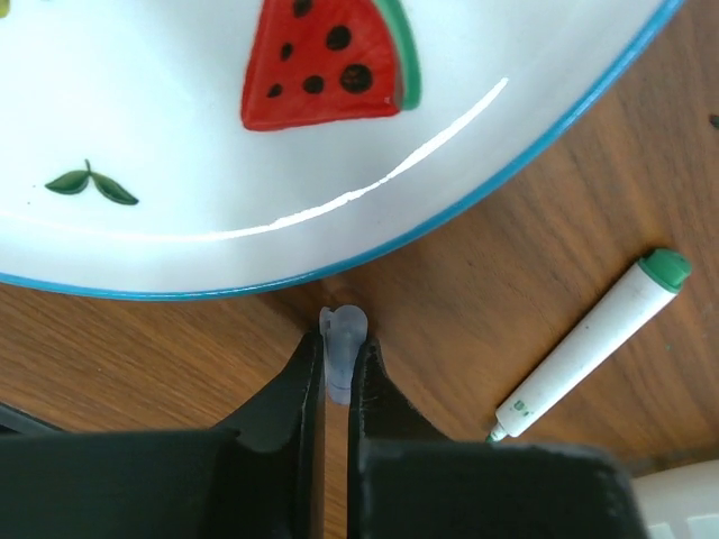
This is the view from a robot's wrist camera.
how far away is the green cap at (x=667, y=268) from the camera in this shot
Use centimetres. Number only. 12.1
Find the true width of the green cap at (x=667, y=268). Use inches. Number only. 0.4
